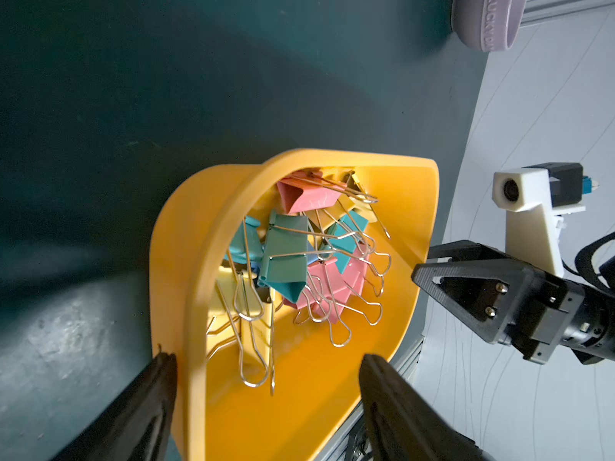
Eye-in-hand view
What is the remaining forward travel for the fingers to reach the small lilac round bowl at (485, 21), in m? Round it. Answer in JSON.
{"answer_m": 0.29}
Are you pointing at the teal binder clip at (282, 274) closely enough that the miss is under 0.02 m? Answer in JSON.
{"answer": true}
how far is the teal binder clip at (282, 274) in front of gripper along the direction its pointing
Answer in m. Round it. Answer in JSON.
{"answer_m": 0.06}
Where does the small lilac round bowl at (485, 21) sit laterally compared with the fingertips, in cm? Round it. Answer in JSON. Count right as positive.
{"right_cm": 24}
